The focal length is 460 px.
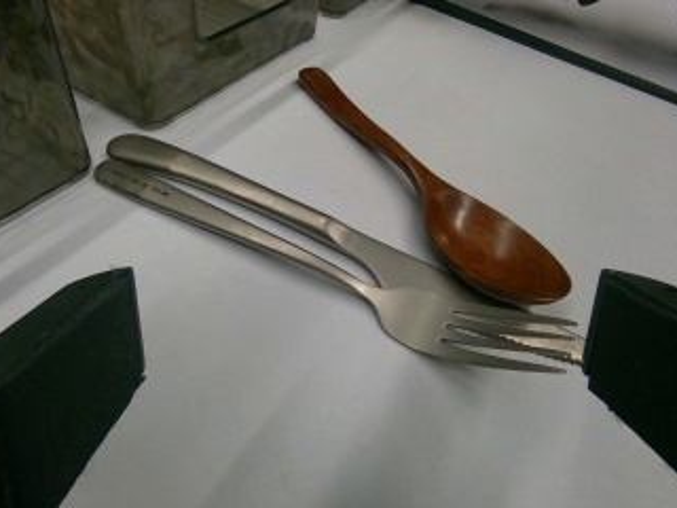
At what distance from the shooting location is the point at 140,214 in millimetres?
184

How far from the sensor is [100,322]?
0.07 meters

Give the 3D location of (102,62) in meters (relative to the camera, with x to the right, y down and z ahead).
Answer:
(-0.107, -0.087, 0.203)

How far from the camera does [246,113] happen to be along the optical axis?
241 millimetres

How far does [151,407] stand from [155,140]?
0.410 ft

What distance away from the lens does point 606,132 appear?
11.00 inches

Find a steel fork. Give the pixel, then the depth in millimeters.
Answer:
(297, 255), 178 millimeters

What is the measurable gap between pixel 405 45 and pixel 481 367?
242 millimetres

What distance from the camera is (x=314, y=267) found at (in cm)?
17.6

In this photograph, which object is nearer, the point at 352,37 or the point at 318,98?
the point at 318,98

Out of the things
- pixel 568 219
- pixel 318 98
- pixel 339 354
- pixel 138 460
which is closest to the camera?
pixel 138 460

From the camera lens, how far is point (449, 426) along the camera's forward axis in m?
0.15

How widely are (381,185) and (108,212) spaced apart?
120 millimetres

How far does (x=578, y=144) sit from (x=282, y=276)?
0.20 m

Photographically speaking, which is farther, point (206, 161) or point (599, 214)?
point (599, 214)

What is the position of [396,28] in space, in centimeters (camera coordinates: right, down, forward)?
(4.2, -16.4, 33.4)

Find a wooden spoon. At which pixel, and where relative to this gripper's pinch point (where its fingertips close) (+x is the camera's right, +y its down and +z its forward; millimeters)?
(496,248), offset (56, -10, 68)

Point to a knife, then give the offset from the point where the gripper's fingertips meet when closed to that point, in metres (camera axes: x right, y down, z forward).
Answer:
[223,185], offset (-0.055, -0.037, 0.083)

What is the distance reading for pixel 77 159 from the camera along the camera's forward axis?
18.7 cm

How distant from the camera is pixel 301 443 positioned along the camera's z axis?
13.5 cm
